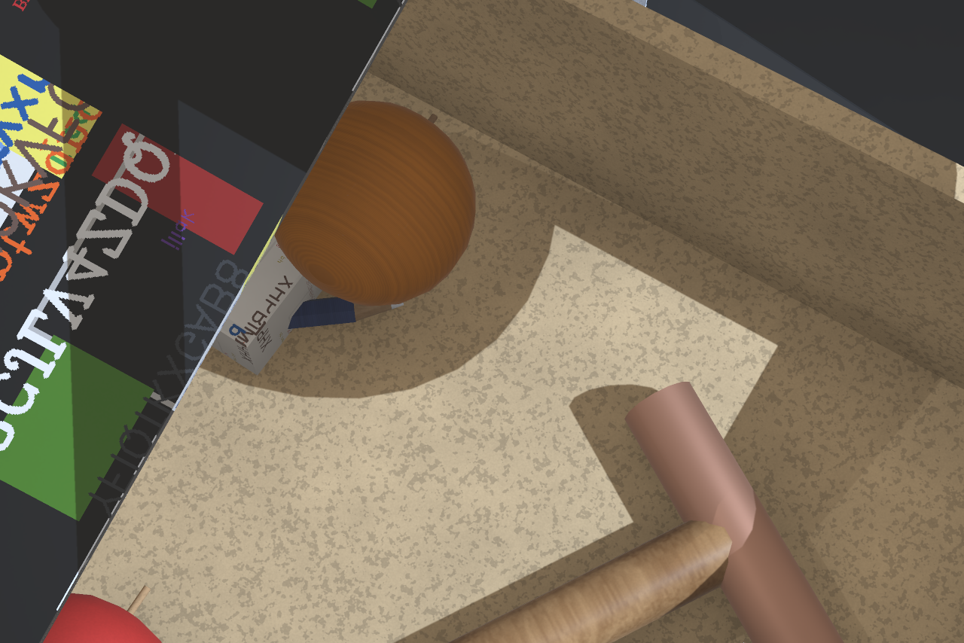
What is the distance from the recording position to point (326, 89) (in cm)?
46.8

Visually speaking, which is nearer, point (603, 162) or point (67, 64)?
point (67, 64)

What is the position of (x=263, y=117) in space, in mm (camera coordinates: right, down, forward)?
(-62, -57, 464)

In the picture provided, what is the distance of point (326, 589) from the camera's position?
22.58 inches

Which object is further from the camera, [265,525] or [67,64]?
[265,525]

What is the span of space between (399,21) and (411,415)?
0.14 metres

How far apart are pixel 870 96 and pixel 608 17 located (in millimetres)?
1200

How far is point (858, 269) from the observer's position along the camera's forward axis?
56.8 cm

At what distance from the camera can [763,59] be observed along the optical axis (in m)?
0.66

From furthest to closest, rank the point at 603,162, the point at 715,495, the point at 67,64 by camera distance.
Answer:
1. the point at 603,162
2. the point at 715,495
3. the point at 67,64

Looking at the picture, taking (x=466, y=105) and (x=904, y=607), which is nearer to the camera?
(x=904, y=607)

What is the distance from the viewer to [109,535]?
1.908 feet

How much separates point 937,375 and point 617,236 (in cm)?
12.8

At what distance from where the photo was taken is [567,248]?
622 millimetres

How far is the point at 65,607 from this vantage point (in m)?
0.52

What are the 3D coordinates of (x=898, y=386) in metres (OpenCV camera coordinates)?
(0.151, 0.024, 0.600)

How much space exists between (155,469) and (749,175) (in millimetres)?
233

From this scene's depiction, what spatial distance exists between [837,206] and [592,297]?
0.359 feet

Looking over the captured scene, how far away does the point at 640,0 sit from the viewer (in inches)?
24.74

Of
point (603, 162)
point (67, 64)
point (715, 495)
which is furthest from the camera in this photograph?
point (603, 162)

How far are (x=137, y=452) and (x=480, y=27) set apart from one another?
205mm

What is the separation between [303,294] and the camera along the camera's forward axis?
1.965ft

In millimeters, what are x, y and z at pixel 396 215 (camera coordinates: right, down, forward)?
(-28, -34, 533)
